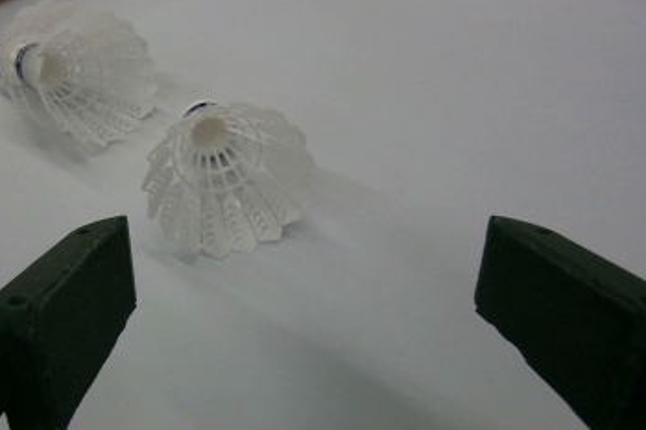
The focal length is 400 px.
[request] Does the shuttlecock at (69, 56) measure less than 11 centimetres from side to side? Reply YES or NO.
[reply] YES
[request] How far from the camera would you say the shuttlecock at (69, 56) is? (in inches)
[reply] The shuttlecock at (69, 56) sits 8.5 inches from the camera.
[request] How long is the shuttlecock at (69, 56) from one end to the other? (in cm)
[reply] Tip to tip, the shuttlecock at (69, 56) measures about 9.1 centimetres.
